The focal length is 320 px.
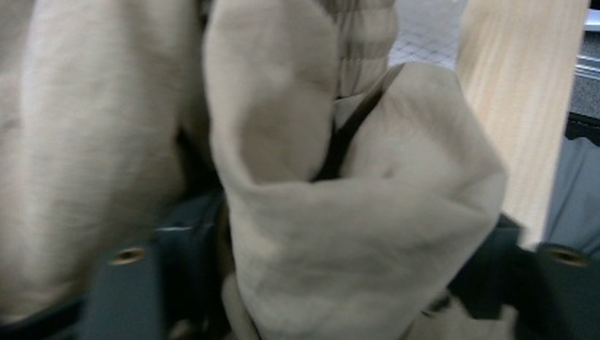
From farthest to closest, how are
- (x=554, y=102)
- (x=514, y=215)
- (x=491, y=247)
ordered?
1. (x=554, y=102)
2. (x=514, y=215)
3. (x=491, y=247)

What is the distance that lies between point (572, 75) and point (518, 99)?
0.119ft

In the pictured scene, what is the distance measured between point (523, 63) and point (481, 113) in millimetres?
46

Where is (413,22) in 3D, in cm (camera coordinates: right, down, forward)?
(7.4, -9.6, 20.6)

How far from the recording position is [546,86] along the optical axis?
0.17m

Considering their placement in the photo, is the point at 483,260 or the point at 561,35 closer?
the point at 483,260

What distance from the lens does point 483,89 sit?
0.576 feet

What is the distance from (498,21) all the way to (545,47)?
3.2 centimetres

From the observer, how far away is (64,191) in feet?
0.26

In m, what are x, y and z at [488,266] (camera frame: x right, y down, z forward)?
(0.043, 0.022, 0.072)

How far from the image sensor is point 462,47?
193 millimetres

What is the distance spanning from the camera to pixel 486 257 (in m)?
0.07

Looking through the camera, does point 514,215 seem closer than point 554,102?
Yes

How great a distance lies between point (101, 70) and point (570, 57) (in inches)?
9.06

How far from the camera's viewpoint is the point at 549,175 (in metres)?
0.15

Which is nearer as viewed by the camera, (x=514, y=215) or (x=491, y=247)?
(x=491, y=247)

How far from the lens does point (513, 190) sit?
0.15 meters

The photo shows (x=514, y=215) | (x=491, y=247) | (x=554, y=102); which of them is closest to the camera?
(x=491, y=247)

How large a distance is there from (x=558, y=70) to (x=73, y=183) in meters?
0.23

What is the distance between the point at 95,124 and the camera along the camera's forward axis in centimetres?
7.7

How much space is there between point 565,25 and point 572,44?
16 mm

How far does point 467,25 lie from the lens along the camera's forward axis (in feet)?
0.66

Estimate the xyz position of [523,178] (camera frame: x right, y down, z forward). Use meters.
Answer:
(0.105, 0.004, 0.149)
